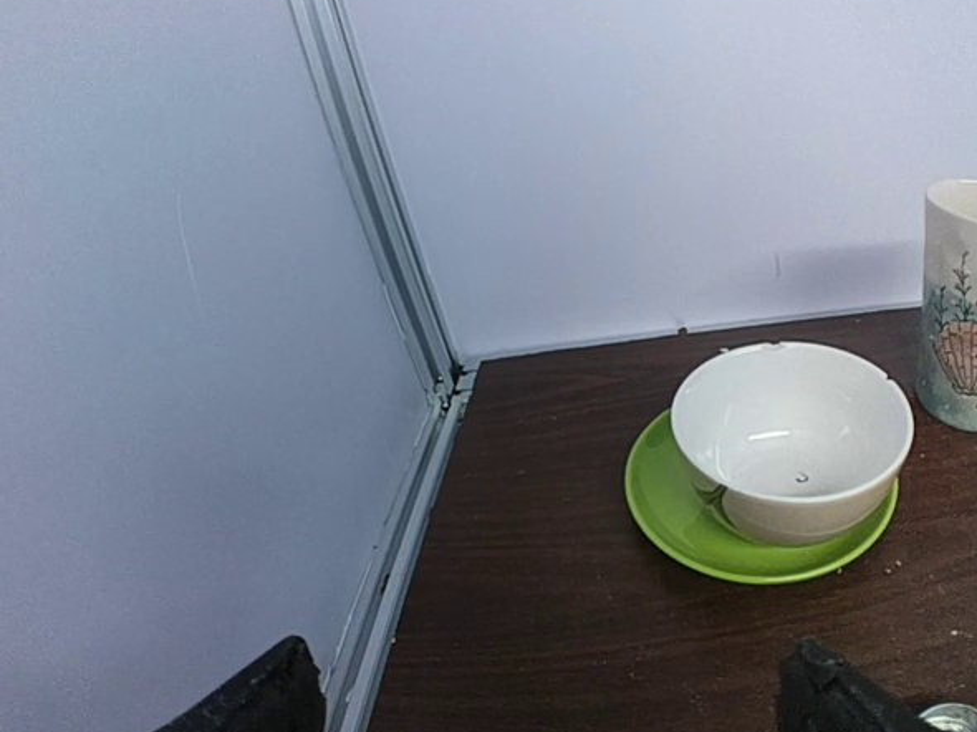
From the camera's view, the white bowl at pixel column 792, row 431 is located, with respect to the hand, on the right.
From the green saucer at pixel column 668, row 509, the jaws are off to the left as seen in the photo.
